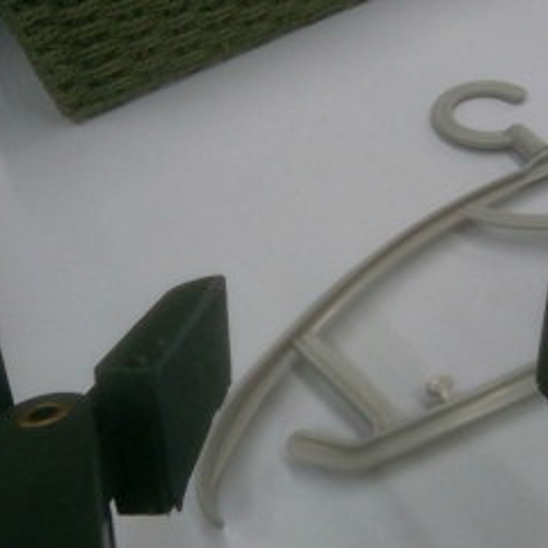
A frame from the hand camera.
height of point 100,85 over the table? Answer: Approx. 1.9 cm.
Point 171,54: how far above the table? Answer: Approx. 1.9 cm.
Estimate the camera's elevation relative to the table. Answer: Approx. 19.0 cm.
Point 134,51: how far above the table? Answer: Approx. 3.0 cm.
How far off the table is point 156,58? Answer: Approx. 2.1 cm.
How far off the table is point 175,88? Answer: Approx. 0.0 cm.
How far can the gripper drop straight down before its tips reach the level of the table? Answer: Approx. 9.5 cm.
